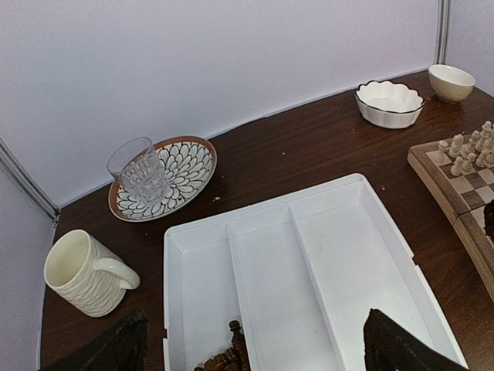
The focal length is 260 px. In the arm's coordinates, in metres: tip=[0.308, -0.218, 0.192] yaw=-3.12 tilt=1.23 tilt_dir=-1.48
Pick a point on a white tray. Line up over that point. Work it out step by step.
White tray: at (297, 266)
Spot straight below the gripper: below the image
Gap right in the image ≈ 0.015 m
Gap up in the image ≈ 0.122 m
Image right, in the arm's axes = (cos(yaw), sin(yaw)) = (cos(-3.12), sin(-3.12)) = (-1.000, -0.022)
Image up, in the arm's axes = (-sin(yaw), cos(yaw)) = (0.022, -1.000)
Move = gap right × image right + gap up × image up = 0.015 × (-1.000, -0.022) + 0.122 × (0.022, -1.000) = (-0.012, -0.122) m
New position = tip + move = (0.308, -0.218) + (-0.012, -0.122) = (0.296, -0.340) m
Distance to move = √((-0.012)² + (-0.122)²) = 0.123 m
Already lined up (within 0.02 m)? 0.123 ≥ 0.02, so no
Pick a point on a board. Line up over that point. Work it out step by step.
Board: at (464, 195)
Spot straight below the gripper: below the image
Gap right in the image ≈ 0.258 m
Gap up in the image ≈ 0.167 m
Image right, in the arm's axes = (cos(yaw), sin(yaw)) = (cos(-3.12), sin(-3.12)) = (-1.000, -0.022)
Image up, in the arm's axes = (-sin(yaw), cos(yaw)) = (0.022, -1.000)
Move = gap right × image right + gap up × image up = 0.258 × (-1.000, -0.022) + 0.167 × (0.022, -1.000) = (-0.254, -0.173) m
New position = tip + move = (0.308, -0.218) + (-0.254, -0.173) = (0.054, -0.391) m
Distance to move = √((-0.254)² + (-0.173)²) = 0.307 m
Already lined up (within 0.02 m)? 0.307 ≥ 0.02, so no
